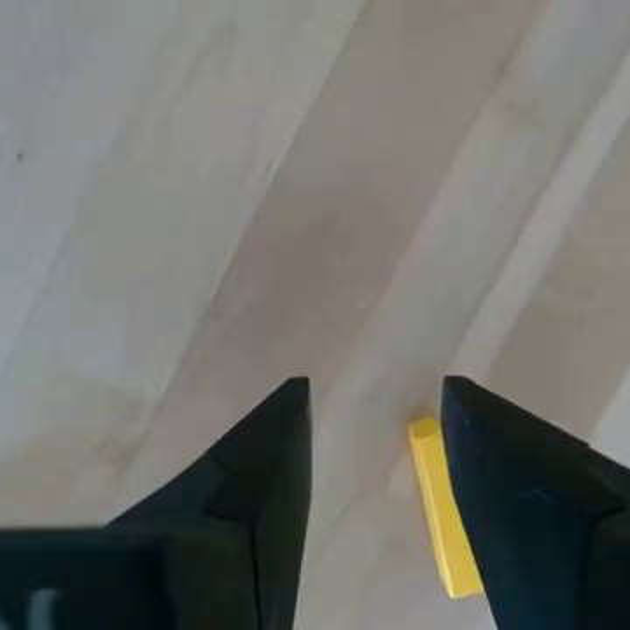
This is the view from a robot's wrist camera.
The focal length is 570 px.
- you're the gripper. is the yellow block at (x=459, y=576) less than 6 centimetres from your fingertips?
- No
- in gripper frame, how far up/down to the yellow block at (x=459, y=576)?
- Down by 9.0 centimetres
